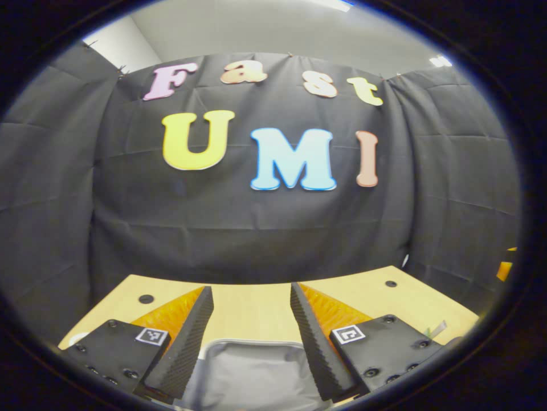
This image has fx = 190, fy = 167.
Q: Which is at a greater distance from the camera, the spot at <126, 281> or the spot at <383, 165>?
(A) the spot at <126, 281> (B) the spot at <383, 165>
A: (B) the spot at <383, 165>
Q: need distance the spot at <257, 208> to the spot at <286, 206>
(A) 7.2 centimeters (B) 13.4 centimeters
A: (B) 13.4 centimeters
Q: How far off is the spot at <263, 76> from whoever took this picture?
(A) 79.8 centimeters (B) 46.9 centimeters (C) 27.5 centimeters
A: (A) 79.8 centimeters
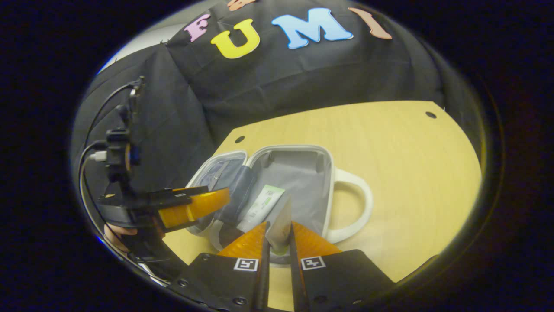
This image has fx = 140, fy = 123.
Q: Which is at a greater distance from the camera, the spot at <357, 240> or the spot at <340, 190>?
(A) the spot at <357, 240> (B) the spot at <340, 190>
A: (B) the spot at <340, 190>
Q: need distance the spot at <257, 195> to the spot at <333, 258>
(A) 27.6 centimeters (B) 9.3 centimeters (C) 16.0 centimeters (D) 47.6 centimeters
A: (A) 27.6 centimeters
Q: How far off is the spot at <217, 131> from whoever took this picture?
(A) 98.3 centimeters (B) 49.4 centimeters
A: (A) 98.3 centimeters
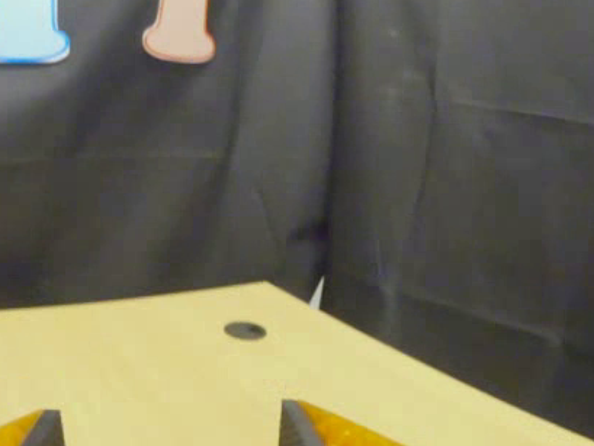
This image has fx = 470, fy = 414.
Q: Which is at a greater distance from the camera, the spot at <114, 193> or the spot at <339, 144>?
(A) the spot at <339, 144> (B) the spot at <114, 193>
A: (A) the spot at <339, 144>
Q: need distance the spot at <114, 193> to the spot at <491, 87>
(A) 51.5 centimeters (B) 76.8 centimeters
A: (B) 76.8 centimeters
Q: How far off is the spot at <456, 408> from whoever took this picture?
(A) 43.5 centimeters (B) 20.1 centimeters (C) 9.3 centimeters
A: (A) 43.5 centimeters
